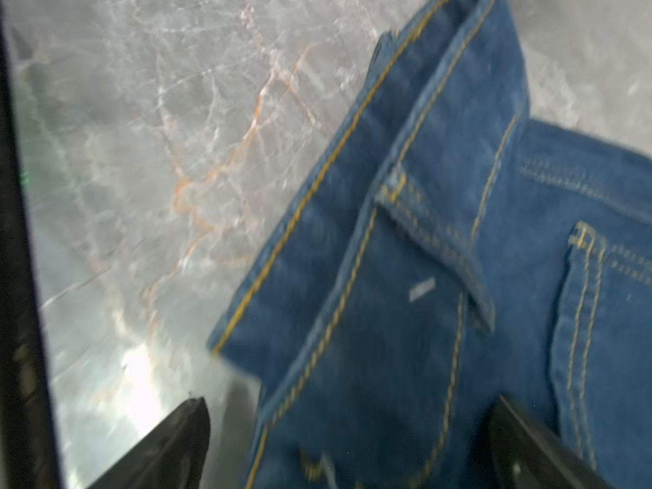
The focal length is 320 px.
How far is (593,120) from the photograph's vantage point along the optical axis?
0.195m

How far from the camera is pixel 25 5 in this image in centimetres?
15.4

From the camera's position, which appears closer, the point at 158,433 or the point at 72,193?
the point at 158,433

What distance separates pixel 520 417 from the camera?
3.20 inches

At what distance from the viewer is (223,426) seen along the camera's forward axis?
11.7cm

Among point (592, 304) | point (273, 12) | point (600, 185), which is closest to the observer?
point (592, 304)

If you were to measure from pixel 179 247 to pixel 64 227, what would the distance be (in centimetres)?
4.2

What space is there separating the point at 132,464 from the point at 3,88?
155 millimetres

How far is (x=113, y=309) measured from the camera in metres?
0.123

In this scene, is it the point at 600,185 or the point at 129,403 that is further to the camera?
the point at 600,185

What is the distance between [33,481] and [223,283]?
7.5 cm

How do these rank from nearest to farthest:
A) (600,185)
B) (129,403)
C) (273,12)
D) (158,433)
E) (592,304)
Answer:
(158,433), (129,403), (592,304), (600,185), (273,12)

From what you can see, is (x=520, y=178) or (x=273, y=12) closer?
(x=520, y=178)

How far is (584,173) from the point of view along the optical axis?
15.7cm

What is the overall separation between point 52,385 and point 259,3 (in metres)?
0.189

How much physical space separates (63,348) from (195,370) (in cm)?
4.4

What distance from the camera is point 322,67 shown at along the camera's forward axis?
17.1cm

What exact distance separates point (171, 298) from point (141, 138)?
68mm

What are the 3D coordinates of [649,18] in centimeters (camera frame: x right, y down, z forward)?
(27.3, -17.8, 24.2)

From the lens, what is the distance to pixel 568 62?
209mm

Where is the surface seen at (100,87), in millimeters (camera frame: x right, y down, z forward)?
(-101, -66, 148)

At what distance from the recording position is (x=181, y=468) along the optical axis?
8.7cm

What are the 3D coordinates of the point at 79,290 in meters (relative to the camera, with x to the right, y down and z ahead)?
(-0.089, 0.015, 0.123)
